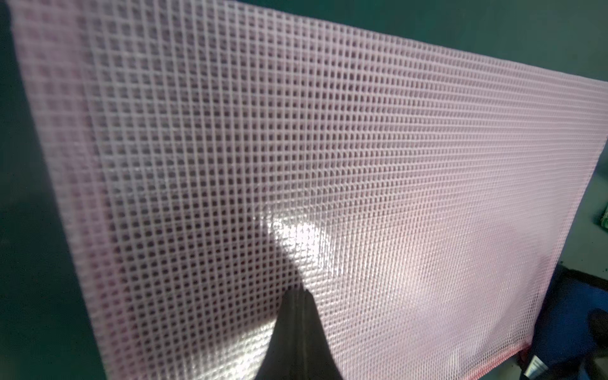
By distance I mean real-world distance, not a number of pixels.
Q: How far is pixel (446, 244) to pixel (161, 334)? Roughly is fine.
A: As the crow flies, pixel (446, 244) to pixel (161, 334) is 6in.
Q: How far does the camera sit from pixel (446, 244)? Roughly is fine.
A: The camera sees pixel (446, 244) at a depth of 5in.
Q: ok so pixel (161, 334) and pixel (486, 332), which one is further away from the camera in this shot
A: Out of pixel (161, 334) and pixel (486, 332), the one further from the camera is pixel (486, 332).
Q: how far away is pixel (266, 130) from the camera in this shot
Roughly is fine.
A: In camera coordinates, pixel (266, 130) has a depth of 3in.
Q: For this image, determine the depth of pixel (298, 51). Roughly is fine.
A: The distance from the camera to pixel (298, 51) comes out to 3in.
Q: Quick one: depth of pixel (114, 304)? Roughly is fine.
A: The depth of pixel (114, 304) is 3in.
